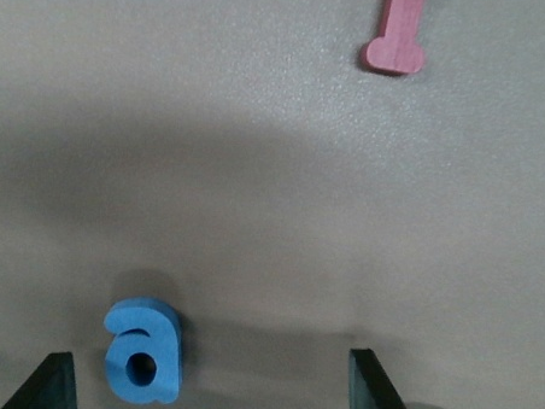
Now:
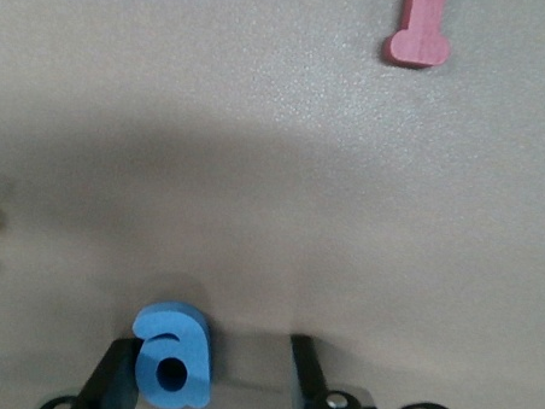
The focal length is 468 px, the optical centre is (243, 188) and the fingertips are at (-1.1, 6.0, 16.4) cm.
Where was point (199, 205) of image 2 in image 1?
[175, 202]
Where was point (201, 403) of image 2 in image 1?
[170, 398]
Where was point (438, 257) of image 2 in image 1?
[409, 262]
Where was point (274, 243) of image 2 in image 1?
[248, 242]
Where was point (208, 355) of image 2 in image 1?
[178, 351]
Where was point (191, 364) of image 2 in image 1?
[160, 360]
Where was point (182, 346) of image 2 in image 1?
[153, 342]
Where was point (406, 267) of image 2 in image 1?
[378, 271]
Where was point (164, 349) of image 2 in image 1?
[135, 344]
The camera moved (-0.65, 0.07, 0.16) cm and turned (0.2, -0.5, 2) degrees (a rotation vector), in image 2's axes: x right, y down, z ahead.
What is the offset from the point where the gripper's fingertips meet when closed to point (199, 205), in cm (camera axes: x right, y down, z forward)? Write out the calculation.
Match in image 1: (175, 202)
Lens distortion: small
Without the rotation = (175, 202) rotated by (-0.2, 0.5, -2) degrees = (180, 206)
Parallax in x = 180 - 199 = -19 px
Pixels from centre = 180 - 243 = -63 px
Depth = (focal length * move right - pixels from centre * move ahead) / parallax = (468 * (-0.65) - (-63) * 0.16) / (-19) = (-304.2 - (-10.08)) / (-19) = -294.12 / (-19) = 15.5 cm
Right of the camera = (x - centre x) * depth / focal length = (199 - 243) * 15.5 / 468 = -1.5 cm
Down from the camera = (y - centre y) * depth / focal length = (205 - 188) * 15.5 / 468 = 0.6 cm
From the fingertips = (right, down, depth) - fingertips = (-1.5, 0.6, 15.5) - (-1.1, 6.0, 16.4) = (-0.4, -5.4, -0.9) cm
Is that point where the fingertips would close? no
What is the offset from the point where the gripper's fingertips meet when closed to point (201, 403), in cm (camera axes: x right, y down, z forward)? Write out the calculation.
Match in image 1: (170, 398)
Lens distortion: small
Without the rotation = (170, 398) rotated by (-0.2, 0.5, -2) degrees = (181, 402)
Parallax in x = 181 - 201 = -20 px
Pixels from centre = 181 - 243 = -62 px
Depth = (focal length * move right - pixels from centre * move ahead) / parallax = (468 * (-0.65) - (-62) * 0.16) / (-20) = (-304.2 - (-9.92)) / (-20) = -294.28 / (-20) = 14.7 cm
Right of the camera = (x - centre x) * depth / focal length = (201 - 243) * 14.7 / 468 = -1.3 cm
Down from the camera = (y - centre y) * depth / focal length = (403 - 188) * 14.7 / 468 = 6.8 cm
From the fingertips = (right, down, depth) - fingertips = (-1.3, 6.8, 14.7) - (-1.1, 6.0, 16.4) = (-0.2, 0.8, -1.7) cm
Is that point where the fingertips would close? yes
